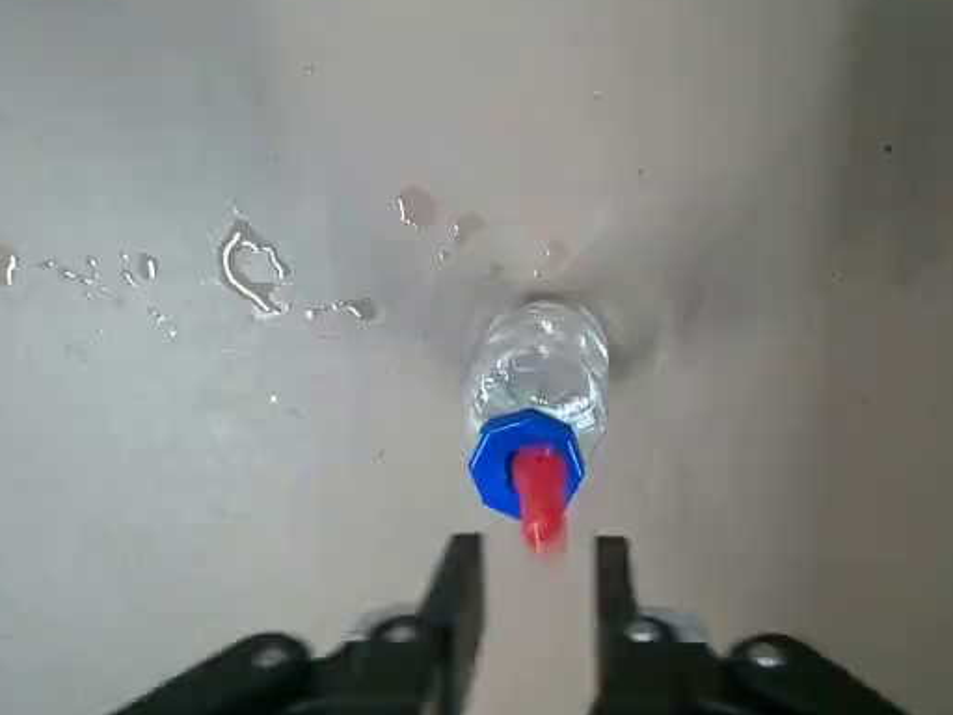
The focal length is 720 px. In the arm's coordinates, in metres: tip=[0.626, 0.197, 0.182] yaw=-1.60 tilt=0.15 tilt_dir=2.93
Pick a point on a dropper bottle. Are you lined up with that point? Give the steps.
Dropper bottle: at (540, 369)
Where the gripper would land: (561, 429)
Offset right in the picture ~ -0.010 m
Offset up in the picture ~ 0.006 m
Picture right, in the arm's axes = (cos(yaw), sin(yaw)) = (cos(-1.60), sin(-1.60)) = (-0.029, -1.000)
Picture up, in the arm's axes = (-sin(yaw), cos(yaw)) = (1.000, -0.029)
Move = offset right * picture right + offset up * picture up = -0.010 * (-0.029, -1.000) + 0.006 * (1.000, -0.029) = (0.006, 0.010) m
New position = tip + move = (0.626, 0.197) + (0.006, 0.010) = (0.632, 0.207) m
Length of the move = sqrt(0.006**2 + 0.010**2) = 0.012 m
Lined up (within 0.02 m)? 0.012 < 0.02, so yes
